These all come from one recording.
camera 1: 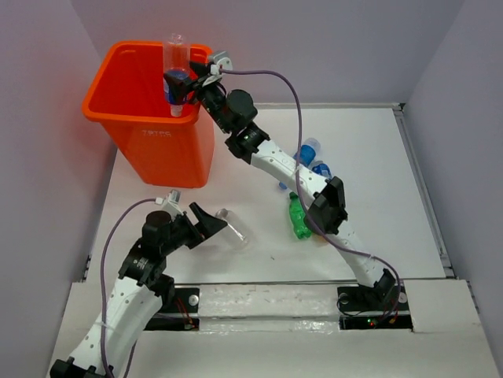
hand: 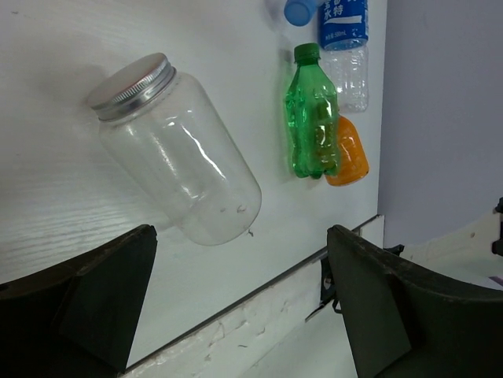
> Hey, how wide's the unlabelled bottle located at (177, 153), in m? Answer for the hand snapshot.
0.067 meters
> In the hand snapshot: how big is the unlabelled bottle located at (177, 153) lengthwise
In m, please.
0.132 meters
